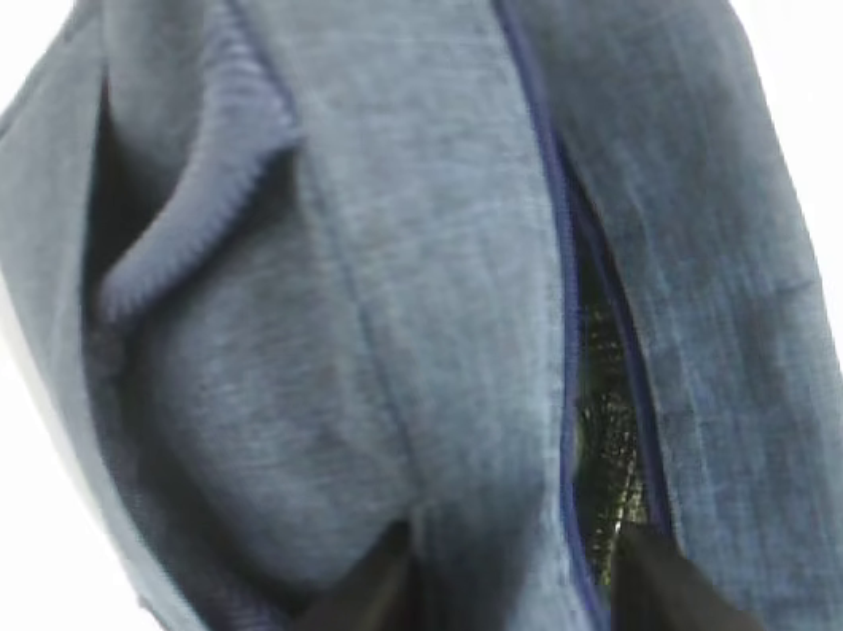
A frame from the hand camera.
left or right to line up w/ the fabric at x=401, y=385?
left

